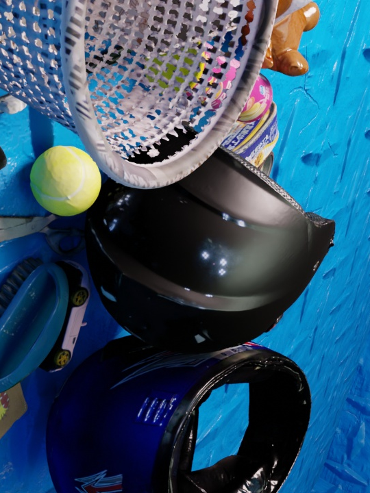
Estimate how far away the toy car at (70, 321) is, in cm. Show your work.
Endpoints: (74, 262), (57, 370)
Real size ≈ 11.7 cm
Size in pixels = √((74 − 57)² + (370 − 262)²) = 109 px
Focal length ≈ 630 px
Distance from the camera = focal length × real size / size in pixels = 630 × 11.7 / 109 = 67.6 cm
